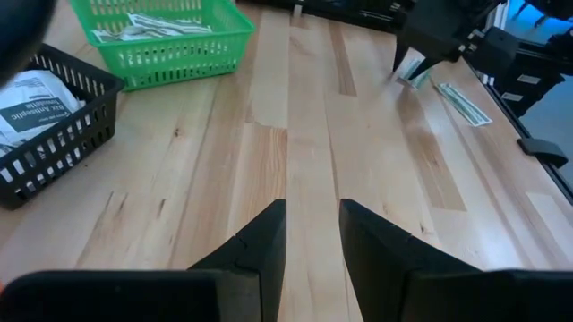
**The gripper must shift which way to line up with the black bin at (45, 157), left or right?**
left

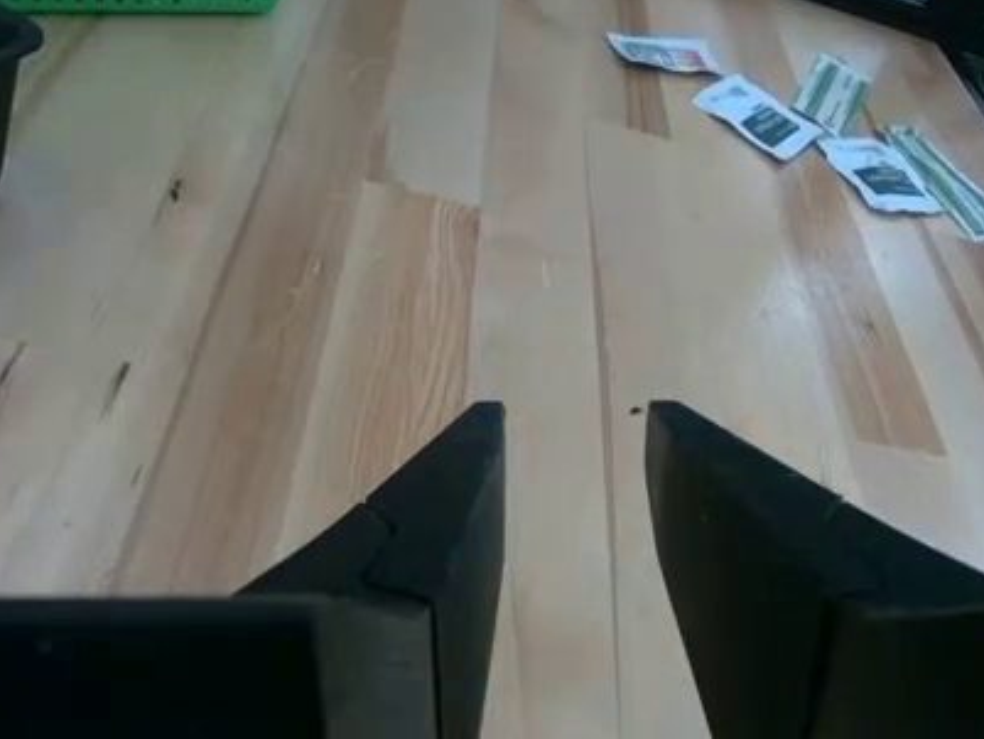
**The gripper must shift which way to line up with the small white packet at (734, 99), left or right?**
right

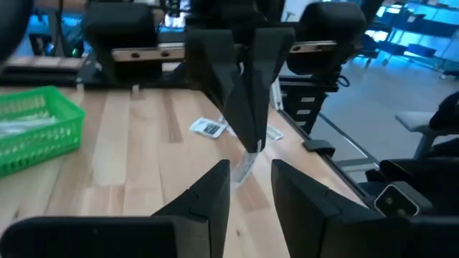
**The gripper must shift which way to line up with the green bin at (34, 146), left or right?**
left

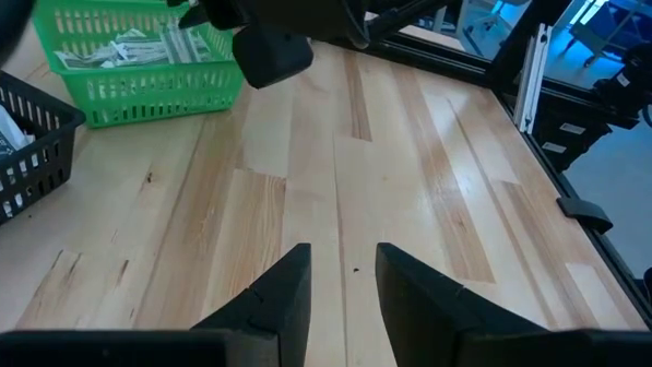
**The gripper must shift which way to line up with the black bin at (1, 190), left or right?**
left

